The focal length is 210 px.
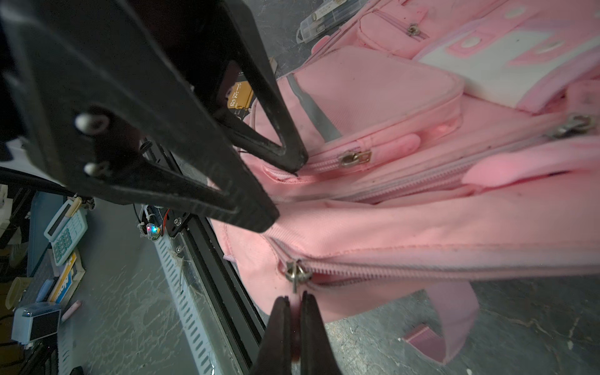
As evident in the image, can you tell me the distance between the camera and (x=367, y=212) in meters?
0.09

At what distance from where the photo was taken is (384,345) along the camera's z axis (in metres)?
0.22

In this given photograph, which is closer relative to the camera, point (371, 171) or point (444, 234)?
point (444, 234)

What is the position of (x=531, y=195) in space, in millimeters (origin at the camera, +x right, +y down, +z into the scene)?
(87, 3, 77)

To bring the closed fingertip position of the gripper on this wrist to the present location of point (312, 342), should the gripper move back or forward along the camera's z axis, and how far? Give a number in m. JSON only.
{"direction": "back", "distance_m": 0.029}

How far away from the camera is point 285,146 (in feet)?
0.37

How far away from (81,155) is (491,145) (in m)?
0.17

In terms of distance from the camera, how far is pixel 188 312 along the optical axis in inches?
13.83

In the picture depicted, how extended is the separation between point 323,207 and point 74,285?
753 millimetres

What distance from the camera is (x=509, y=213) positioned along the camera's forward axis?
75 mm

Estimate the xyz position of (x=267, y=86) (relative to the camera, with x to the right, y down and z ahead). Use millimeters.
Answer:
(-12, -45, 100)

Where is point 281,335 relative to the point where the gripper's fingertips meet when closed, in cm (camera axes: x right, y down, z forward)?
(-0.3, -0.4, -2.5)

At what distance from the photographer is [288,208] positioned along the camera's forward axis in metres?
0.10

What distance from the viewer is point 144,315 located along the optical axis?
39.8 cm

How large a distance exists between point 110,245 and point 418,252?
674 millimetres

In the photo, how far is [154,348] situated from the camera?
1.192ft

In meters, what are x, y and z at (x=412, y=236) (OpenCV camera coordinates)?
(0.046, 0.018, 0.081)

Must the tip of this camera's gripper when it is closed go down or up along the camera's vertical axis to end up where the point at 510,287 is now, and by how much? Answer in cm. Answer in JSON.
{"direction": "down", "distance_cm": 3.7}

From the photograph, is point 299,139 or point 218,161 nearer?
point 218,161

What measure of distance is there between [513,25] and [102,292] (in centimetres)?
76.2

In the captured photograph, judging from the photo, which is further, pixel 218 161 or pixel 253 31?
pixel 253 31

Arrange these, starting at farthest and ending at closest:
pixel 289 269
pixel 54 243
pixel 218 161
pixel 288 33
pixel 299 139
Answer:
1. pixel 54 243
2. pixel 288 33
3. pixel 299 139
4. pixel 289 269
5. pixel 218 161

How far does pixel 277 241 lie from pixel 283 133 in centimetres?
5.1

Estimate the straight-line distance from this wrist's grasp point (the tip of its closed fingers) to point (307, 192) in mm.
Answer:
54

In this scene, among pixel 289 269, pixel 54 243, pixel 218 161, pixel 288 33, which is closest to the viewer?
pixel 218 161

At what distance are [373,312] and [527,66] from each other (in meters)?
0.23

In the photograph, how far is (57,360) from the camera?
1.606 feet
